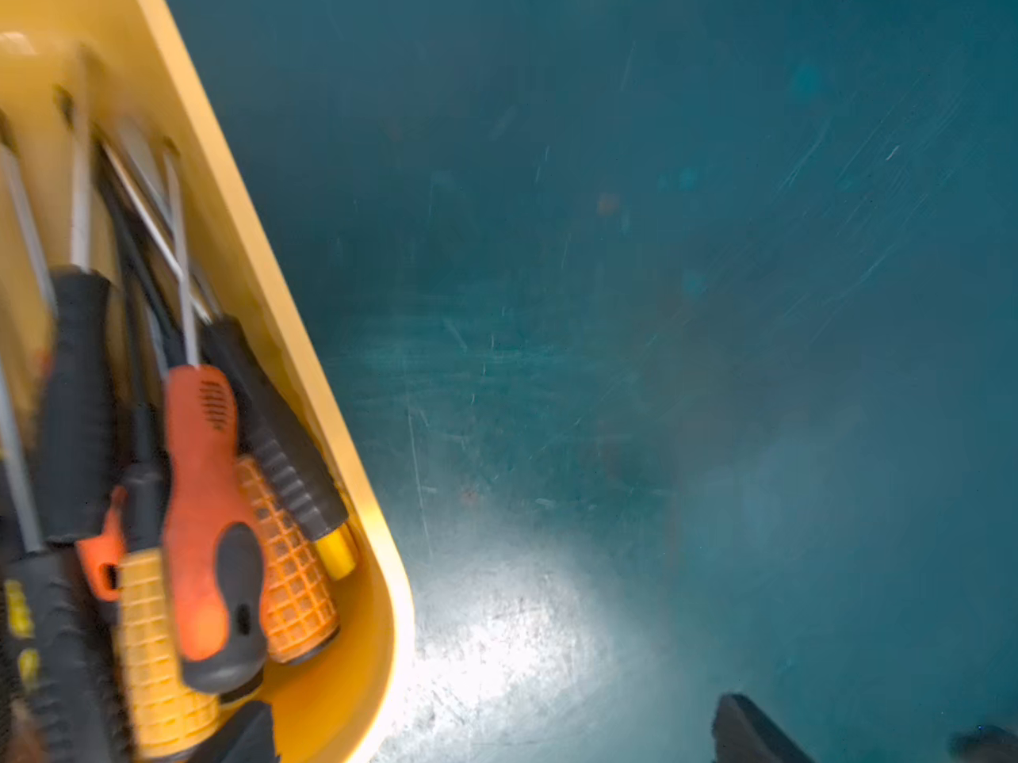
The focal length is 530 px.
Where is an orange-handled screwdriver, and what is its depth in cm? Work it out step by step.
Position in the image: (212, 550)
Opposite edges: (184, 344), (231, 689)
Apparent size = sqrt((231 - 184)^2 + (689 - 344)^2) = 348 px
Physical size ≈ 9.4 cm
Depth = focal length * physical size / apparent size = 530 * 9.4 / 348 = 14.3 cm
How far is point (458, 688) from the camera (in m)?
0.219
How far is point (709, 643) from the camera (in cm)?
25.5
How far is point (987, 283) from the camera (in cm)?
30.0
